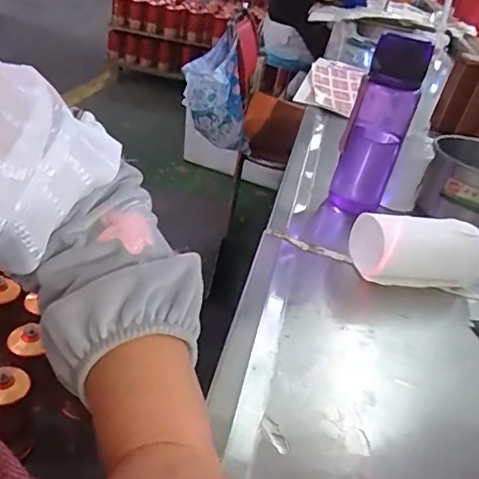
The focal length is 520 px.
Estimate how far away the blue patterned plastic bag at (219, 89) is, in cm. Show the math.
Edge pixels: (231, 26), (246, 154)
Real size ≈ 35.3 cm
Size in the image = √((246 - 231)² + (154 - 26)²) = 129 px
Distance from the camera = focal length × real size / size in the image = 520 × 35.3 / 129 = 142.3 cm
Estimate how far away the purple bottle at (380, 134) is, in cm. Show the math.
Edge pixels: (409, 36), (347, 212)
Real size ≈ 23.9 cm
Size in the image = √((409 - 347)² + (212 - 36)²) = 187 px
Distance from the camera = focal length × real size / size in the image = 520 × 23.9 / 187 = 66.5 cm
